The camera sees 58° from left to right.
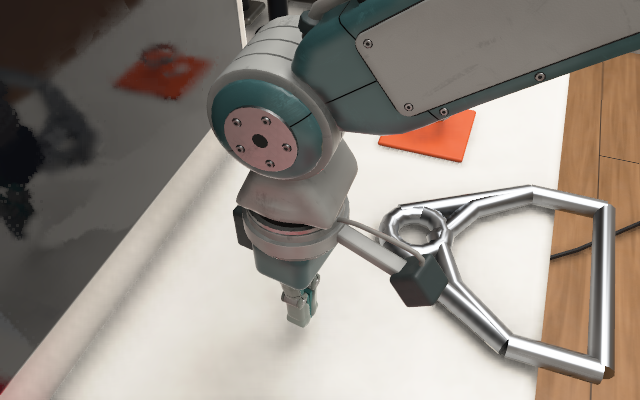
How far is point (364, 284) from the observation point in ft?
1.668

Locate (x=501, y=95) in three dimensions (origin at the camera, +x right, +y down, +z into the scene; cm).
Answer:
(7.5, -4.3, 23.6)

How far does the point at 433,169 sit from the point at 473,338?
206mm

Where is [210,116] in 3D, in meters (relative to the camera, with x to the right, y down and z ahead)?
(-0.058, -0.044, 0.301)

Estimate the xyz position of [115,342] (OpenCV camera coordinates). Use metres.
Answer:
(-0.168, 0.117, 0.471)

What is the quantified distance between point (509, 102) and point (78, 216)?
1.704ft

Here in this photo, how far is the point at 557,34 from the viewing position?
8.23 inches

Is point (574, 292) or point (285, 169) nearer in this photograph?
point (285, 169)

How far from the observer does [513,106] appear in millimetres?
690

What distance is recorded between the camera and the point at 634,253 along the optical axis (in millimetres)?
1574

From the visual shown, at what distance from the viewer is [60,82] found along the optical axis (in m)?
0.335

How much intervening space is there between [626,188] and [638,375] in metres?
0.649

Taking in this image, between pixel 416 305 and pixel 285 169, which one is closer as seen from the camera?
pixel 285 169

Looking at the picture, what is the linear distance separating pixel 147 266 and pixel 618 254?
143.5 cm

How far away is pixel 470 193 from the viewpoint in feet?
1.847

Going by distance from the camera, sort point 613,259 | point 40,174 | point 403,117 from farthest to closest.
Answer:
point 613,259, point 40,174, point 403,117

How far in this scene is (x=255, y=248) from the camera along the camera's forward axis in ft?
1.225

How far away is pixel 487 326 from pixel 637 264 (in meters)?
1.312

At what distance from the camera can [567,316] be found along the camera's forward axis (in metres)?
1.435

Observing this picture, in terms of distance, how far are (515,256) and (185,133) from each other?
317 mm

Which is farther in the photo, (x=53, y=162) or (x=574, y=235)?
(x=574, y=235)

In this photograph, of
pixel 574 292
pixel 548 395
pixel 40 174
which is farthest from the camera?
pixel 574 292

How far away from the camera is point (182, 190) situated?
0.557m
